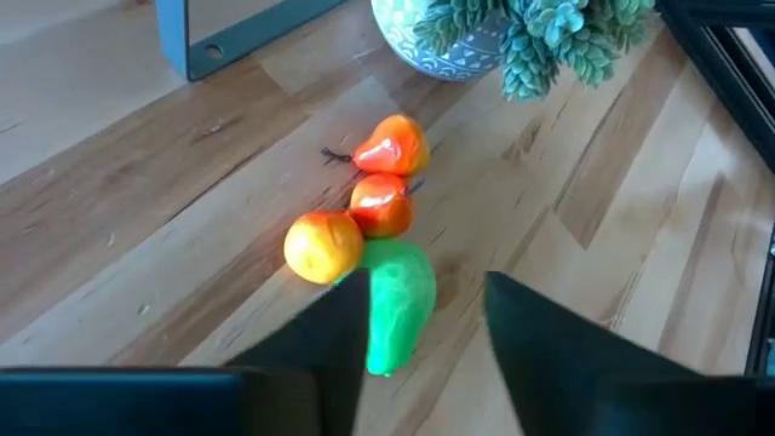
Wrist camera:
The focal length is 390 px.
Please find the distance between the orange fruit seen at (323, 237) and the gripper's fingertips. In millimetres, please.
Answer: 61 millimetres
What's the fingertip-to-target distance if the target is the green toy fruit seen at (396, 264)? In millimetres, please.
Answer: 64 millimetres
